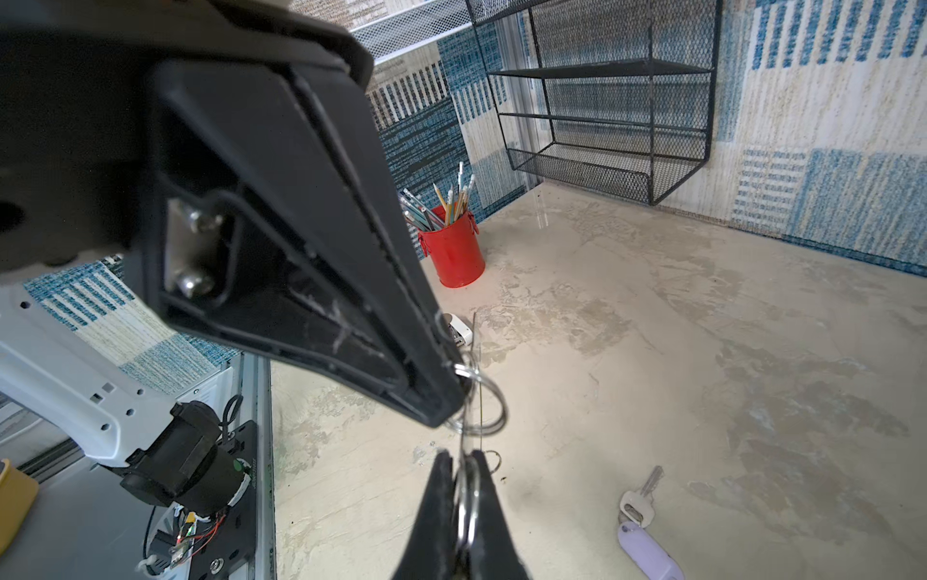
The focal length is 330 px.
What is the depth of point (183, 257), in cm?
7.3
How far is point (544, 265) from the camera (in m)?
0.560
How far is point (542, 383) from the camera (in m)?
0.397
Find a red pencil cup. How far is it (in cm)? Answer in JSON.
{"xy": [452, 246], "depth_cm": 54.9}
